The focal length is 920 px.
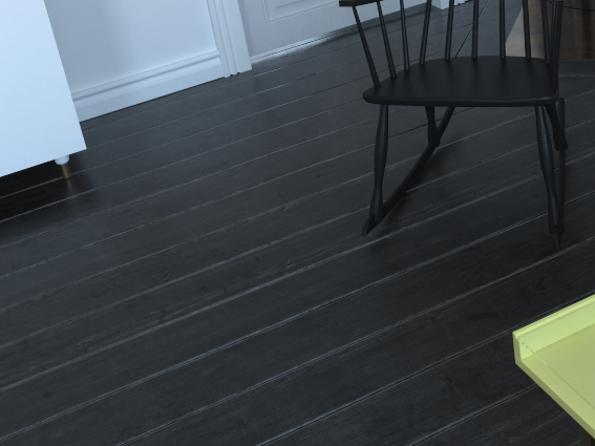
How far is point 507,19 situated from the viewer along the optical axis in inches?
150

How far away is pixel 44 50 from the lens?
2.92 metres

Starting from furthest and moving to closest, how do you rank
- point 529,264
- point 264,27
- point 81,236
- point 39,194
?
1. point 264,27
2. point 39,194
3. point 81,236
4. point 529,264

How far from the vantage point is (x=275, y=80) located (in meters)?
3.66

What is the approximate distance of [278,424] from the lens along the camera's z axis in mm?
2049

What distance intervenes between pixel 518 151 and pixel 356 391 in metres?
1.10

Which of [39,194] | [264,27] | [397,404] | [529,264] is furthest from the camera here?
[264,27]

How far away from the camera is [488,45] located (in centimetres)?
360

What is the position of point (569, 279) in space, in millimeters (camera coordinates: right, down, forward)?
(660, 136, 2277)

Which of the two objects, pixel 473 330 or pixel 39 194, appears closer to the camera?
pixel 473 330

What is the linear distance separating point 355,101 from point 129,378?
58.7 inches

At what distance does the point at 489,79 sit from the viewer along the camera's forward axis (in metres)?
2.46

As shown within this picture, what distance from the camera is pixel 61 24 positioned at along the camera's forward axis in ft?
11.3

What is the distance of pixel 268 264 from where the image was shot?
101 inches

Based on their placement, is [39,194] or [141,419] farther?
[39,194]

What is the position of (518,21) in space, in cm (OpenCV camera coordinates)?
(92, -83, 376)

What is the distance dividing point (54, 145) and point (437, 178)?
126 centimetres

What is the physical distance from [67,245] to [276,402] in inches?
40.5

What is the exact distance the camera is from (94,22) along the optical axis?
350cm

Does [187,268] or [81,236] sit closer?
[187,268]

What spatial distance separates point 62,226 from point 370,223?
3.34 feet

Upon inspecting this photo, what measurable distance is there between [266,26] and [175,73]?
1.45 feet

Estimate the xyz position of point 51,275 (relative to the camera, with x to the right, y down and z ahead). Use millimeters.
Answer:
(-699, 144, 2715)
